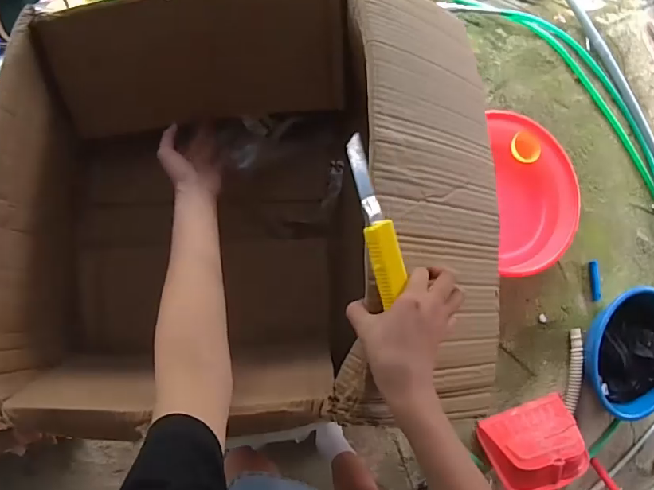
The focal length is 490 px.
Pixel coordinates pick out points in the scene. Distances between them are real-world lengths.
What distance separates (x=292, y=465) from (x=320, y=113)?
935mm

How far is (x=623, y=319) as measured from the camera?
134.2 centimetres

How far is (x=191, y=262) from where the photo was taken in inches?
18.41

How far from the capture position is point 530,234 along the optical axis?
1385 millimetres

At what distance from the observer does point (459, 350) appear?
0.52 meters

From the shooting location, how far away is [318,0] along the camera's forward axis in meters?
0.56

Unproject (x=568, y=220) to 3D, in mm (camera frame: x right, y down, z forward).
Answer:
(727, -77, 1337)

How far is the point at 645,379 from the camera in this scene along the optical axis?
4.150ft

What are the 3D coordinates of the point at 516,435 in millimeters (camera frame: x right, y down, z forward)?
(544, 517, 1216)

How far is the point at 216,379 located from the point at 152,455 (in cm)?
10.7

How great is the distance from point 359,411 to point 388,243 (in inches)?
6.61

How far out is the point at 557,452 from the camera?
110.0 cm

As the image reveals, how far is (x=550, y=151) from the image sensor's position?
1308 mm

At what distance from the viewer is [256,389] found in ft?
1.65

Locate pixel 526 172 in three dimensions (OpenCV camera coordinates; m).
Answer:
(0.600, -0.215, 1.367)
